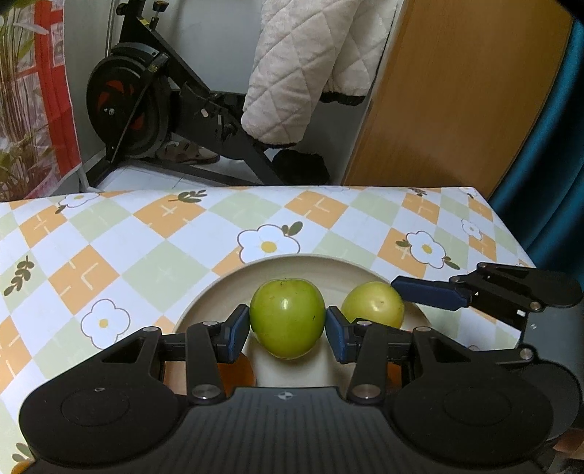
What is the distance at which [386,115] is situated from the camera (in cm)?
42.0

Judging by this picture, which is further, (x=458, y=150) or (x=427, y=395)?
(x=458, y=150)

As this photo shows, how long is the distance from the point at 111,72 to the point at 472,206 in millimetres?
1176

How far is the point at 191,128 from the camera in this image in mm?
883

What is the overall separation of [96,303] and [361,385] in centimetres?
20.5

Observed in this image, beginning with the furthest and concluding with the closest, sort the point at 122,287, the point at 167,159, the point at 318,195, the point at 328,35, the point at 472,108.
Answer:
the point at 167,159 → the point at 328,35 → the point at 472,108 → the point at 318,195 → the point at 122,287

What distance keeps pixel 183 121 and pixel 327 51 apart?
2.065ft

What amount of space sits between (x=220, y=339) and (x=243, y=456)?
2.63 inches

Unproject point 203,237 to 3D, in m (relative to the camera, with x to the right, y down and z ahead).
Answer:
(-0.075, -0.009, 0.241)

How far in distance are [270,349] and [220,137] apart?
0.85m

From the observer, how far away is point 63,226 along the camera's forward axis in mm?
215

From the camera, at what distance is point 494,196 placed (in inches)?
17.77

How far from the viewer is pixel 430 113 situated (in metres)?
0.39

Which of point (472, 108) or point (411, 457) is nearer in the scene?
point (411, 457)

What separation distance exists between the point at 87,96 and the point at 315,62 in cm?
99.1

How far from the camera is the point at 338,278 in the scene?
21.2 cm

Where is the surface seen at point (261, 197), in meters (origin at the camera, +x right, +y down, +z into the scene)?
(-0.027, -0.055, 0.295)

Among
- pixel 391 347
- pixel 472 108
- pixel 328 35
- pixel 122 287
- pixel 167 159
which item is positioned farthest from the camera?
pixel 167 159

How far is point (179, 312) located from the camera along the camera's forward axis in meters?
0.19

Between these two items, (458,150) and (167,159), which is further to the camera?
(167,159)

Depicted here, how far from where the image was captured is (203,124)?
32.92 inches

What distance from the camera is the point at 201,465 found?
0.120 ft

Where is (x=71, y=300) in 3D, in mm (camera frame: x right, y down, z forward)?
(-176, 44, 170)
